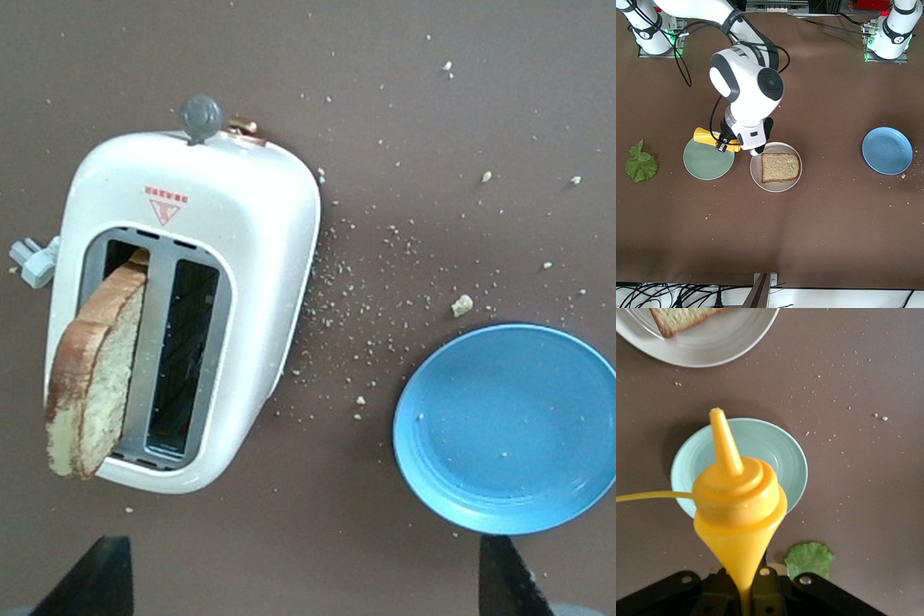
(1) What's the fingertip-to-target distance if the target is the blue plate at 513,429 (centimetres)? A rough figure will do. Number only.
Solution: 38
